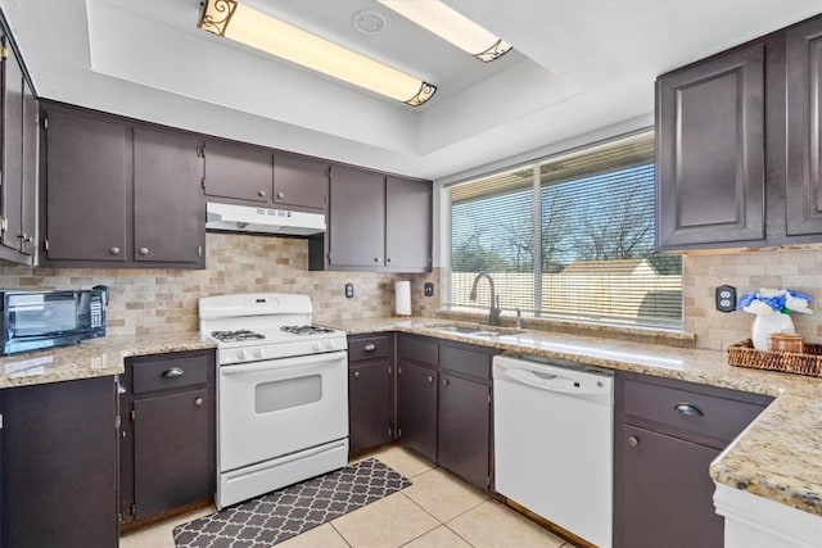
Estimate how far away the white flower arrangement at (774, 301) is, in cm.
163.9
